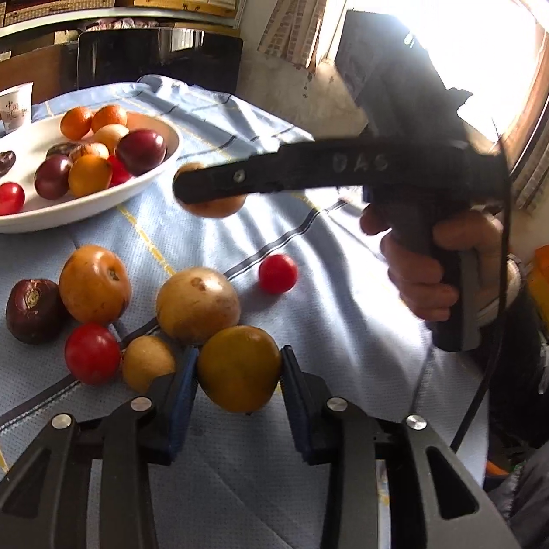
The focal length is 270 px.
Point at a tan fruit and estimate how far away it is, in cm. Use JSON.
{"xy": [198, 305], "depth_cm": 13.0}
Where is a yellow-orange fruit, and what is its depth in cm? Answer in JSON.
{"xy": [239, 369], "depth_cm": 10.0}
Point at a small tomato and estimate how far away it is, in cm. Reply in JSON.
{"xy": [278, 273], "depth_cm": 17.7}
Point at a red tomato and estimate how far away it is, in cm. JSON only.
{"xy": [92, 354], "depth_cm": 10.9}
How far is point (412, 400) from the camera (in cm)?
14.1
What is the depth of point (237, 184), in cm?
11.7
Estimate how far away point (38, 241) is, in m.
0.166
